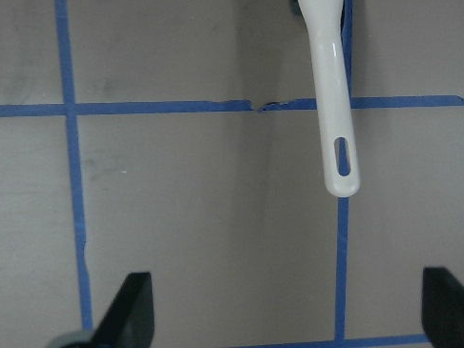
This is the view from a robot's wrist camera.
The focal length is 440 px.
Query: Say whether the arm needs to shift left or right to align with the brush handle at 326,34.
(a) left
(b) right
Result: (b)
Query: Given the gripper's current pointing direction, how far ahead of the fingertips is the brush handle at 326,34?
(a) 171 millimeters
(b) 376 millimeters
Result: (a)
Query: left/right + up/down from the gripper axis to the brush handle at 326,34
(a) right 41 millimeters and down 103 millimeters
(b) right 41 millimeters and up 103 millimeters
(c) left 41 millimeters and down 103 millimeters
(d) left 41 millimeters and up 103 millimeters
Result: (b)
